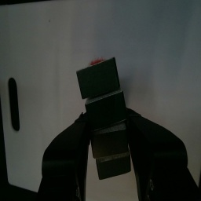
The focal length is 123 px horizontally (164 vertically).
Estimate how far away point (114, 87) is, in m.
0.099
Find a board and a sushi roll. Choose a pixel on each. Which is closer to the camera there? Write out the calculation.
Board: at (46, 47), depth ≈ 19.4 cm
Sushi roll: at (100, 82), depth ≈ 9.9 cm
Comparison: 9.9 < 19.4
Closer to the camera: sushi roll
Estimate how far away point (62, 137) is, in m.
0.087
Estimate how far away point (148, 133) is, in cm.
8.6
